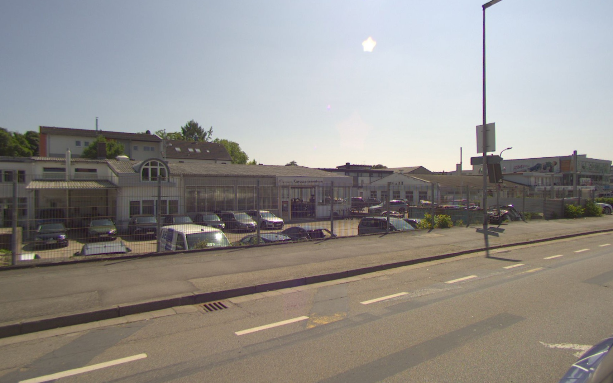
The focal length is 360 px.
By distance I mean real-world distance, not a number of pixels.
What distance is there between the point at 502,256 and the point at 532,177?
82997 mm

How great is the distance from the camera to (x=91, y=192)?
33588 mm

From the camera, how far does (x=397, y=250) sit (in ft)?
30.0

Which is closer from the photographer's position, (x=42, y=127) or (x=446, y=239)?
(x=446, y=239)

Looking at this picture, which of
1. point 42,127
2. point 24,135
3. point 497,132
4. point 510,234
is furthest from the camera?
point 24,135

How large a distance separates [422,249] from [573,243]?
5964 millimetres

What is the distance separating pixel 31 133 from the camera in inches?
2689

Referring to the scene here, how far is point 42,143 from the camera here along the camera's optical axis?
5855 centimetres

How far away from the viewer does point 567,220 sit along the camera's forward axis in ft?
61.0

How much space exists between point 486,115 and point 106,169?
3323 cm

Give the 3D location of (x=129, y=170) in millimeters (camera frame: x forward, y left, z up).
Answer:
(30539, 15379, 1785)

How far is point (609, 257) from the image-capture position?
28.5ft

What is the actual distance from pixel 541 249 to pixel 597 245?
2.34 m

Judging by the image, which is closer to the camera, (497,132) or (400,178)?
(497,132)

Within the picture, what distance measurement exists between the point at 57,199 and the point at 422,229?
33039 millimetres

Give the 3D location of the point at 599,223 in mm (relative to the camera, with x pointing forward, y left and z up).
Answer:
(18041, -14548, -1523)

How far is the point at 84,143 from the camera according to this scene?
2311 inches

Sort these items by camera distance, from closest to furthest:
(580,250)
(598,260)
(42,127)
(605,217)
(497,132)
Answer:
(598,260), (580,250), (497,132), (605,217), (42,127)

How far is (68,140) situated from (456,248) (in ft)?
213

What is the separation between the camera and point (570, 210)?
21.0 m

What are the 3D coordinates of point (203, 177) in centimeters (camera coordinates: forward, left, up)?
(3238, 944, 119)

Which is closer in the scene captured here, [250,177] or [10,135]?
[250,177]

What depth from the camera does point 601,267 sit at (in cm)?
745
